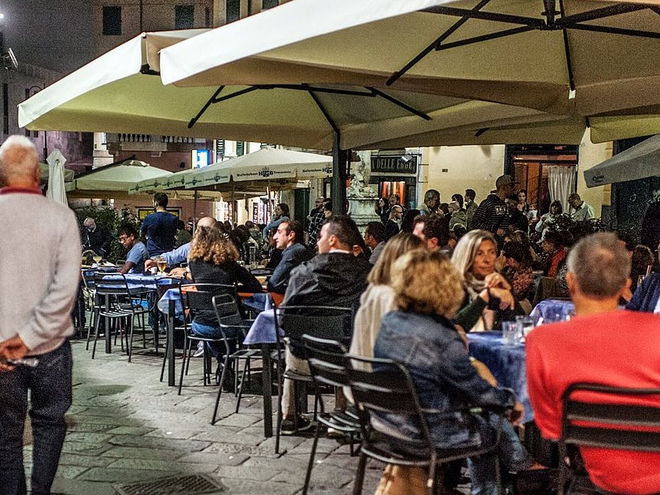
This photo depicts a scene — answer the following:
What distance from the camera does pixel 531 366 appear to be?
338 cm

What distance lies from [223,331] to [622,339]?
4.49 meters

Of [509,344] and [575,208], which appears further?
[575,208]

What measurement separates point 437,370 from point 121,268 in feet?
27.5

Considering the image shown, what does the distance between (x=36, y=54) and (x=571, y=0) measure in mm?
38077

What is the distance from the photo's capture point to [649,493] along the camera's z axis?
3.24 m

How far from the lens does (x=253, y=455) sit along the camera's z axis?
5.97 m

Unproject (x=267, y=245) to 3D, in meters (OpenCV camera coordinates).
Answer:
(-1.19, -0.03, 16.72)

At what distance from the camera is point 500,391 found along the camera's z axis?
151 inches

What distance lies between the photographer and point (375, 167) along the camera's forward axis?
27.7m

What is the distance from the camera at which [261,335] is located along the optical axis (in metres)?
6.35

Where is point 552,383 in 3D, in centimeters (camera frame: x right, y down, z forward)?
(84, 52, 335)

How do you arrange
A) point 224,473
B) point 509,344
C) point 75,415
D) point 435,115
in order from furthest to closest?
point 435,115 → point 75,415 → point 224,473 → point 509,344

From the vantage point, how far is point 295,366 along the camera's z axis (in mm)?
6234

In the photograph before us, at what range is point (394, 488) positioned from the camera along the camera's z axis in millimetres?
4062

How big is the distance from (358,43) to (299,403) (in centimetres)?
276

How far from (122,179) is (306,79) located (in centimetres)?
1474

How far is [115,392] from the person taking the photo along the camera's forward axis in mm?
8039

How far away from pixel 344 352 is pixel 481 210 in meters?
6.99

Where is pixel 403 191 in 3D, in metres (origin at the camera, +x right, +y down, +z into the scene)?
(2.28, -1.74, 27.45)

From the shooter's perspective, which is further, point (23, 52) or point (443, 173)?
point (23, 52)

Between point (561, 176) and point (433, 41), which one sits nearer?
point (433, 41)

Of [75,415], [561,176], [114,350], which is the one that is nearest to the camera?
[75,415]
